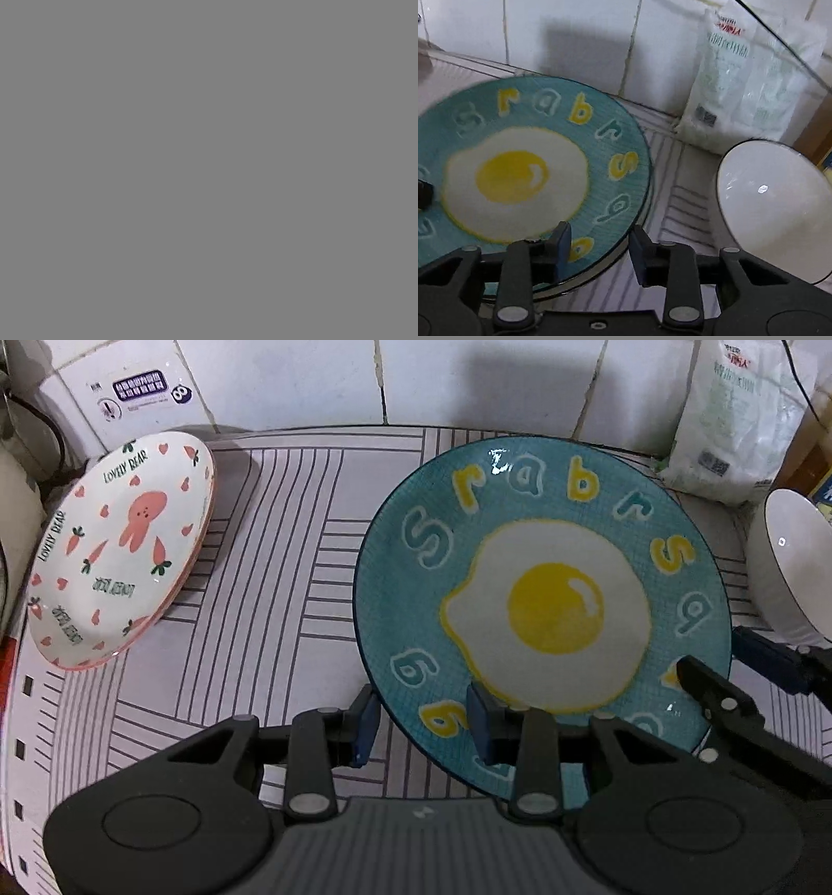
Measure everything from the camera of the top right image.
Distance between the white bowl at (781, 207) and the white plastic bag at (746, 79) please
[1] 11 centimetres [2] 20 centimetres [3] 6 centimetres
[1] 11 centimetres
how far between the surface at (553, 46) and the surface at (623, 89)
[1] 6 centimetres [2] 9 centimetres [3] 4 centimetres
[2] 9 centimetres
camera to the white bowl at (781, 207) distance pls
[1] 170 centimetres [2] 21 centimetres [3] 43 centimetres [4] 85 centimetres
[2] 21 centimetres
So how far is the surface at (805, 178) from the surface at (735, 156)?
[1] 5 centimetres [2] 7 centimetres
[2] 7 centimetres
Does the surface at (735, 156) appear closer to the camera than the surface at (553, 42) in this picture?
[1] Yes [2] No
[1] Yes
